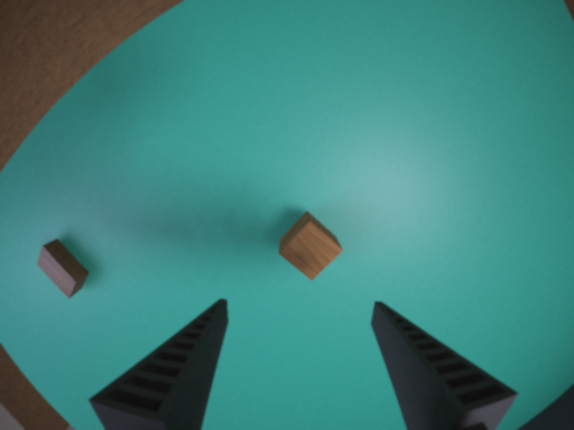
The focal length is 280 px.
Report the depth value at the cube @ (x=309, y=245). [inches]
about 7.5 in
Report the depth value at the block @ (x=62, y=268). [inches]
about 8.1 in
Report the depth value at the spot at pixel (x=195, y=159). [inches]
about 8.2 in
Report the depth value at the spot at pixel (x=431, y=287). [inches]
about 9.2 in
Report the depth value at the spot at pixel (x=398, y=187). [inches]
about 8.4 in
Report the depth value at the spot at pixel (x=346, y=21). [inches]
about 7.2 in
